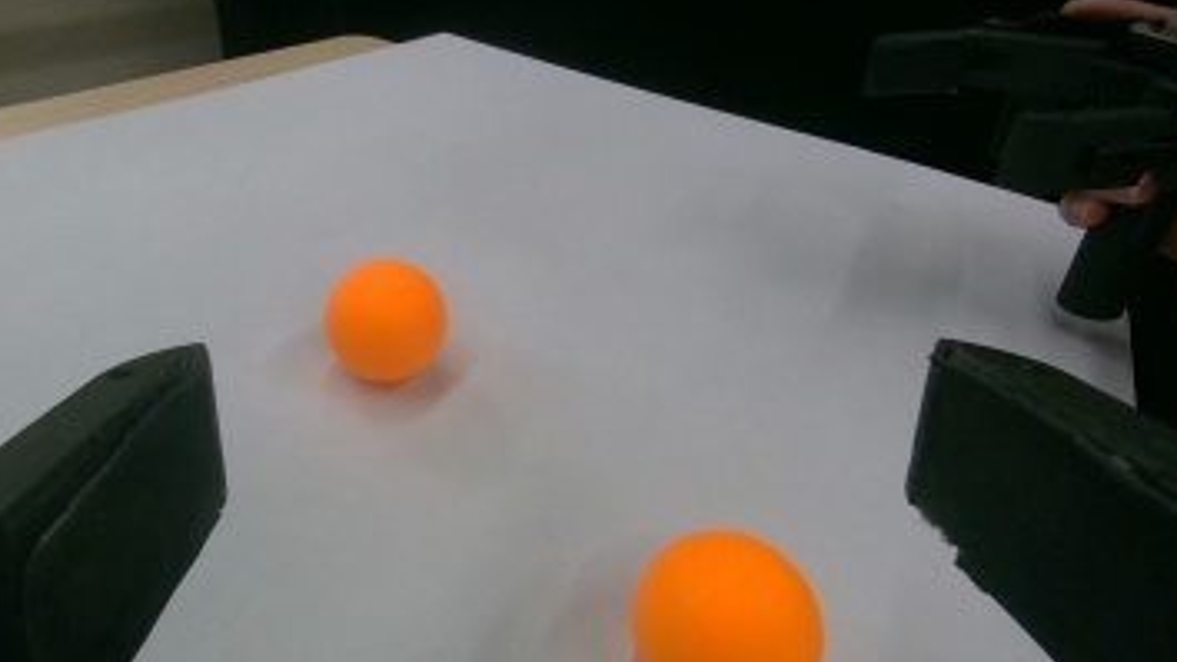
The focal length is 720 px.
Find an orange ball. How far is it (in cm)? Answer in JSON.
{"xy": [729, 627], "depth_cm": 14.4}
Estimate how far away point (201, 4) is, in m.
1.633
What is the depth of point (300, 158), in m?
0.387
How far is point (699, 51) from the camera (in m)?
0.946
